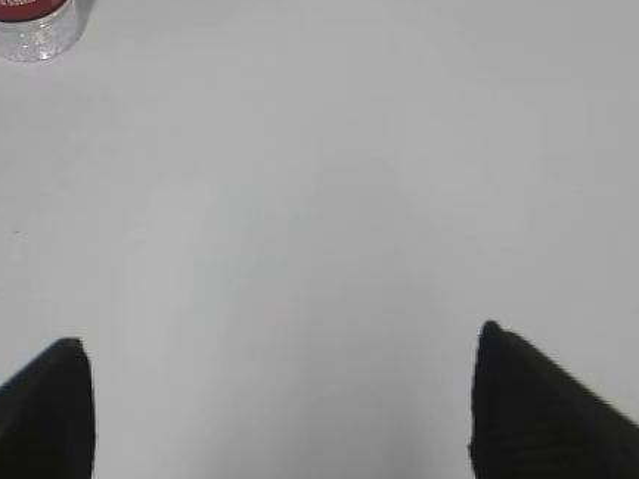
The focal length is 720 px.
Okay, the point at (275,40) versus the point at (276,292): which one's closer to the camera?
The point at (276,292).
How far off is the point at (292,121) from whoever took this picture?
0.459 m.
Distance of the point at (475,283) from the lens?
0.403 m.
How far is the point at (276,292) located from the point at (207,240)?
0.050 m.
